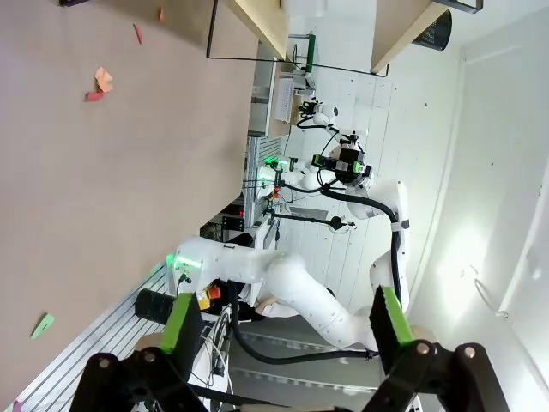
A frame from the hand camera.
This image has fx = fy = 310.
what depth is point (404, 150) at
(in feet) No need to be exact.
10 feet.

